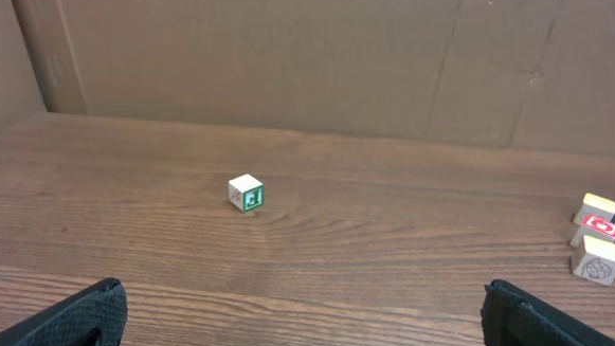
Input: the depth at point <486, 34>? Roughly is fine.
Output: Roughly 0.53 meters.
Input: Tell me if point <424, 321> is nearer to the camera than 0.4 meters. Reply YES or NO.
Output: YES.
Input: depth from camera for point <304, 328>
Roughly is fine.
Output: Roughly 0.27 meters.
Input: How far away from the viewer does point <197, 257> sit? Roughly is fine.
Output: Roughly 0.33 meters.
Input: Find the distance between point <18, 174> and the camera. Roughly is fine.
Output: Roughly 0.45 meters.
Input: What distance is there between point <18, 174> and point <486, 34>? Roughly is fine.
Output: Roughly 0.70 meters.
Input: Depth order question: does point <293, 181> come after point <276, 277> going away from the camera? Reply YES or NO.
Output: YES.
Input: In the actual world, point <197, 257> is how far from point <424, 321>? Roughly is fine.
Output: Roughly 0.21 meters.
